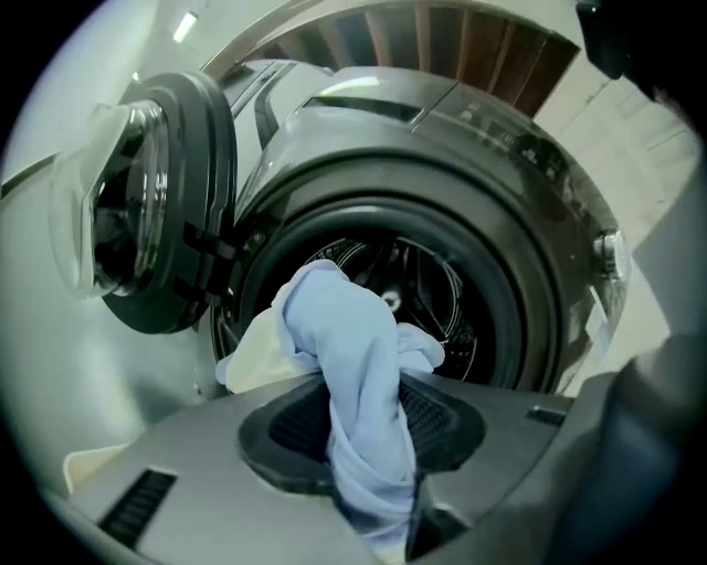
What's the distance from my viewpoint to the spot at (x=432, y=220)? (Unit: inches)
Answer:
5.6
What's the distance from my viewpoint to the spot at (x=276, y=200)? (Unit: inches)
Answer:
7.3
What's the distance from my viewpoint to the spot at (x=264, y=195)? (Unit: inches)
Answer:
7.4
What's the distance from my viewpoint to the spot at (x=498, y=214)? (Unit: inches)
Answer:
4.6
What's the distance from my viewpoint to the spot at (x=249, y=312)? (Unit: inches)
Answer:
8.9
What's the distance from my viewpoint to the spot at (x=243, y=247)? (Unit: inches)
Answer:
8.1
